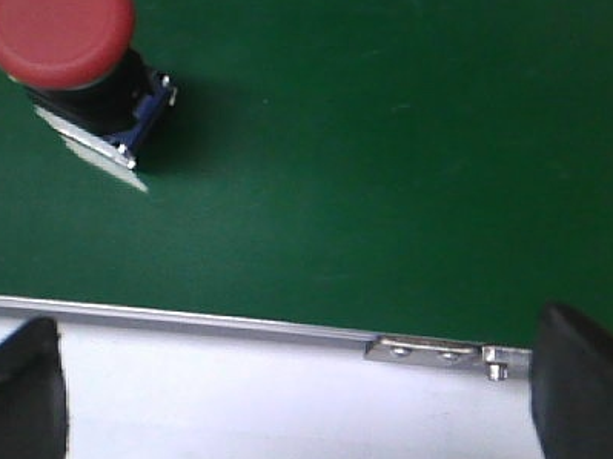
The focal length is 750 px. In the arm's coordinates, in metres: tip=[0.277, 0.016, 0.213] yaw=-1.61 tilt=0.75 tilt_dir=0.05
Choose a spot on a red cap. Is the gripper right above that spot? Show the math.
Red cap: pixel (59, 19)
Where the gripper would land: (348, 433)
Error right in the picture: about -0.062 m
Error up in the picture: about 0.091 m
Picture right, in the arm's axes = (cos(yaw), sin(yaw)) = (cos(-1.61), sin(-1.61)) = (-0.039, -0.999)
Picture up, in the arm's axes = (-sin(yaw), cos(yaw)) = (0.999, -0.039)
Move = error right * picture right + error up * picture up = -0.062 * (-0.039, -0.999) + 0.091 * (0.999, -0.039) = (0.093, 0.058) m
Goal = tip + move = (0.277, 0.016) + (0.093, 0.058) = (0.370, 0.074) m
Length of the move = sqrt(0.093^2 + 0.058^2) = 0.110 m
Lined up (within 0.02 m)? 0.110 >= 0.02, so no
